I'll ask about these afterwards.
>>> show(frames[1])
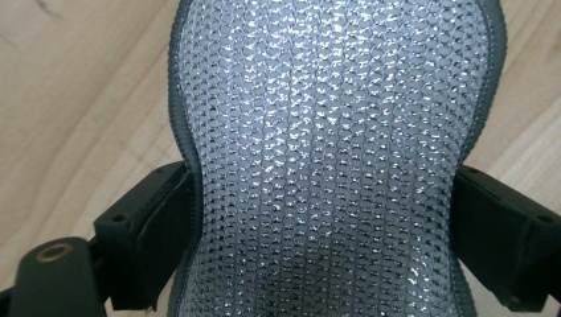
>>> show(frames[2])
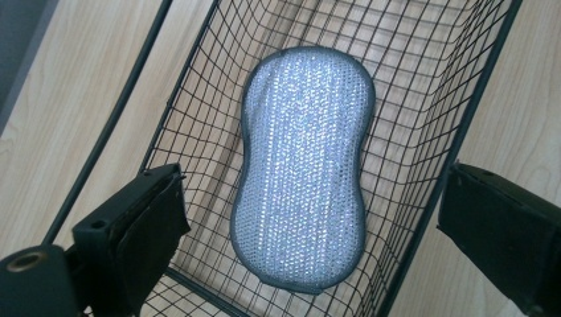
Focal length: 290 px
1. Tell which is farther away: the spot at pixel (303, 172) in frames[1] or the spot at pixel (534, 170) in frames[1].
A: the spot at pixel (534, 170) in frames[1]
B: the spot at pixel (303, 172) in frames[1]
A
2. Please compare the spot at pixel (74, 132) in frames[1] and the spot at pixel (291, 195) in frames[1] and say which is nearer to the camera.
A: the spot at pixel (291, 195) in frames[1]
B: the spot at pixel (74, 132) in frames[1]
A
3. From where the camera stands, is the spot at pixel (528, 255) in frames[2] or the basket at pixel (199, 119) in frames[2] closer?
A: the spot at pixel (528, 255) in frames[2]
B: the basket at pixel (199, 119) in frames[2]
A
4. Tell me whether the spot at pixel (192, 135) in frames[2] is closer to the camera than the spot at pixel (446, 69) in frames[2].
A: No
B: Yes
A
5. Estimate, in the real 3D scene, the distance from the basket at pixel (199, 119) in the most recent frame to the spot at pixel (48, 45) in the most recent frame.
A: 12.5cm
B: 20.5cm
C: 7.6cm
B
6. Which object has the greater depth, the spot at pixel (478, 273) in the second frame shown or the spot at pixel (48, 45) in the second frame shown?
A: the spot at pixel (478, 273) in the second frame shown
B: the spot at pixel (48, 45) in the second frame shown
B
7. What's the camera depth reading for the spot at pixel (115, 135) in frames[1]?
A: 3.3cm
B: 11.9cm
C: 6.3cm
B
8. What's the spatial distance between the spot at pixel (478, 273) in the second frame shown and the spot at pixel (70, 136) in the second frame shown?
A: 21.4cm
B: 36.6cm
B
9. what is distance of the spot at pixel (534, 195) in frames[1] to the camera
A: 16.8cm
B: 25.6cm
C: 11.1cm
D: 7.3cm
C
